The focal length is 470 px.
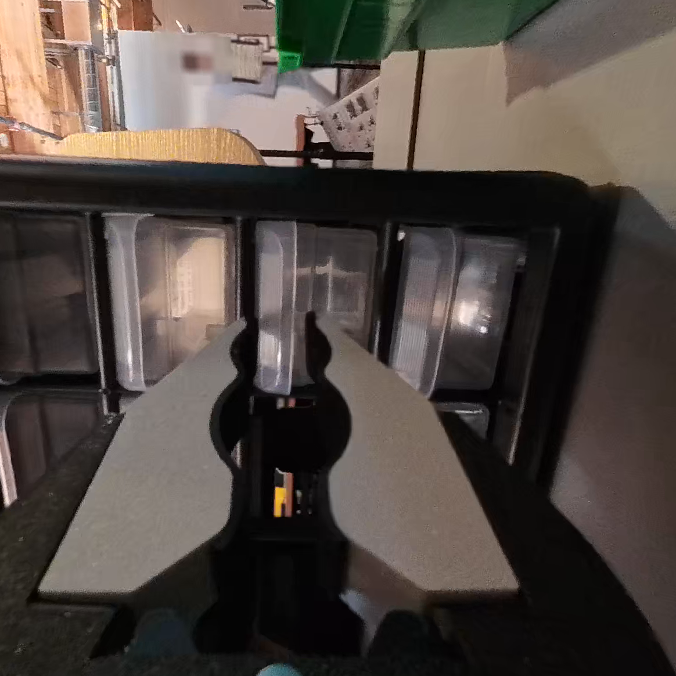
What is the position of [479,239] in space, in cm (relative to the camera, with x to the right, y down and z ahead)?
(4.3, -3.0, 15.7)

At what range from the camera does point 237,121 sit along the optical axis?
4.847m

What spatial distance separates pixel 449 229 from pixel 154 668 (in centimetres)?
13.2

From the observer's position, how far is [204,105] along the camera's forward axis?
500.8cm

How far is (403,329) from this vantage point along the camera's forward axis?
15.7 centimetres

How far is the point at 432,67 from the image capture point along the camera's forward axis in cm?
34.3

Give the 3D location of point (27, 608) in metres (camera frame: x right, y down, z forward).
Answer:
(-0.041, 0.036, 0.055)

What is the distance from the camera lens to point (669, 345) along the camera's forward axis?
0.423 feet

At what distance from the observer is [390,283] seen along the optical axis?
0.155 meters

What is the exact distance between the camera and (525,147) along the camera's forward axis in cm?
20.8

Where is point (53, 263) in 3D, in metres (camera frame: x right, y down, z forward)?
(-0.091, -0.023, 0.141)

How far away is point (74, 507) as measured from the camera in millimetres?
69

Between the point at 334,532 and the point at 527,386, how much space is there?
0.108m

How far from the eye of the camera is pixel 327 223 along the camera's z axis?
14.6 centimetres
